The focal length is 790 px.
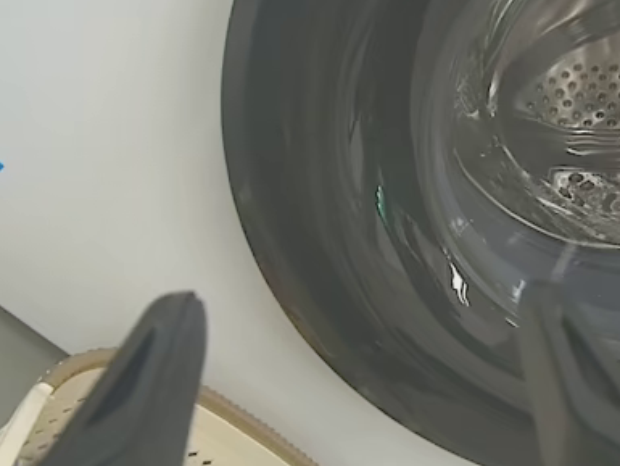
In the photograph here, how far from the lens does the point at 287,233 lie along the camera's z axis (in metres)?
0.384

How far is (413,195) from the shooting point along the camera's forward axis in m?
0.387

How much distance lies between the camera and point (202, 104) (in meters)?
0.383

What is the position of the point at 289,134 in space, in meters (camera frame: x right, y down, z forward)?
(-0.009, -0.044, 0.350)

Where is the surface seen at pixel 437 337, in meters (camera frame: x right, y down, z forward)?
(0.067, 0.055, 0.422)

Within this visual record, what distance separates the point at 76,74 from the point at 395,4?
160 millimetres

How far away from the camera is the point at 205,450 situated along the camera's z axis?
49.5 centimetres

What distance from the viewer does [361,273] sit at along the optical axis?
401mm

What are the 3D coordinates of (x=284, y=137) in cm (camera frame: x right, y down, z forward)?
(-1.1, -4.2, 35.1)

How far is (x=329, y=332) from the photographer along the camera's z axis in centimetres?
42.2

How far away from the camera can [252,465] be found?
1.613 ft

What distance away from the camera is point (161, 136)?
1.307 feet

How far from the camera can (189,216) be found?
42.8 centimetres

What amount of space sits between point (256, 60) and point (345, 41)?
37 millimetres
